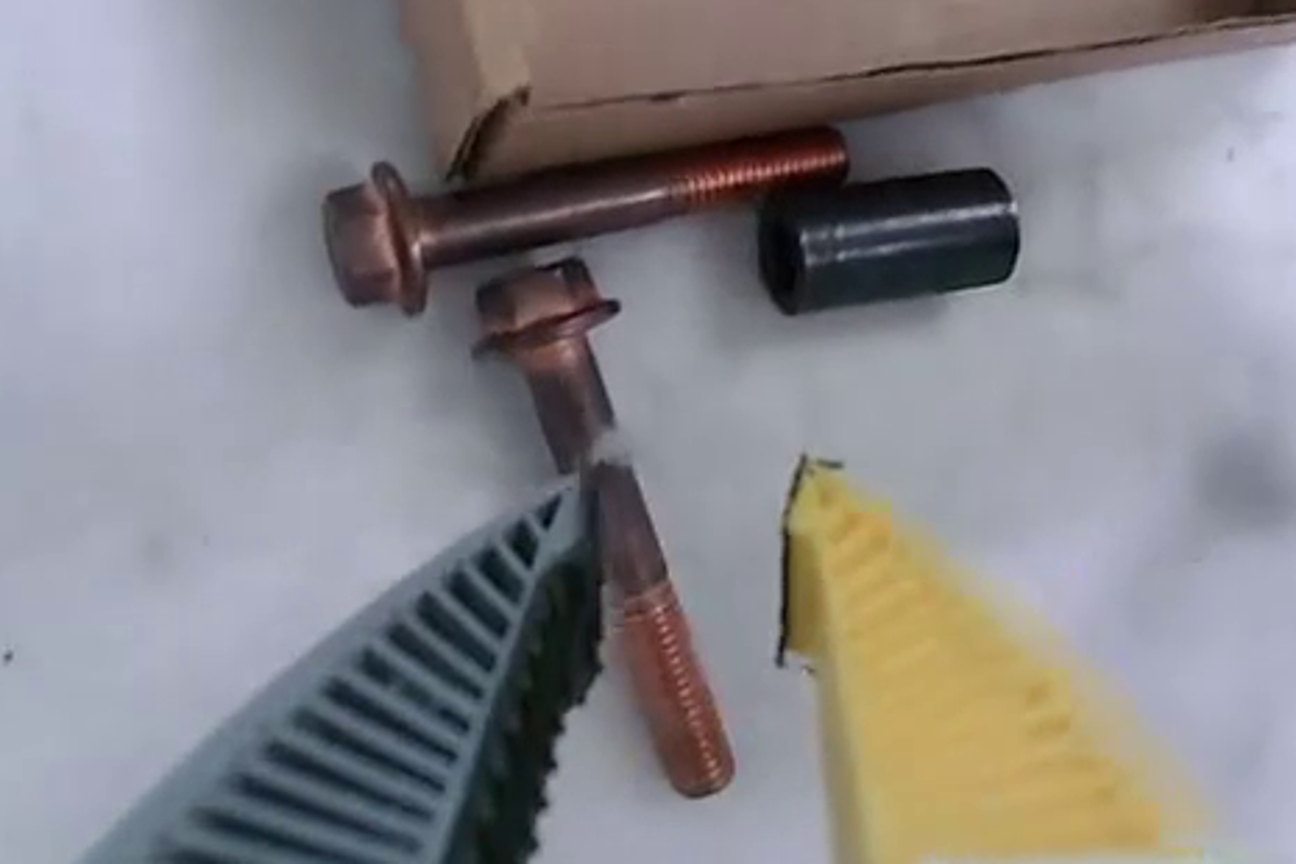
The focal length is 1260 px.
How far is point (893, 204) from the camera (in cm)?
18.4
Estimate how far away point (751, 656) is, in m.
0.184
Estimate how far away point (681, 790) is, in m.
0.174
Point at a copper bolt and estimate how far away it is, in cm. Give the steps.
Location: (542, 310)
Edge pixels: (533, 268), (660, 765)
Size in pixels = sqrt((660 - 533)^2 + (765 - 268)^2) = 513 px
True size: about 7.3 cm
Depth = focal length * true size / size in pixels = 1260 * 7.3 / 513 = 17.9 cm
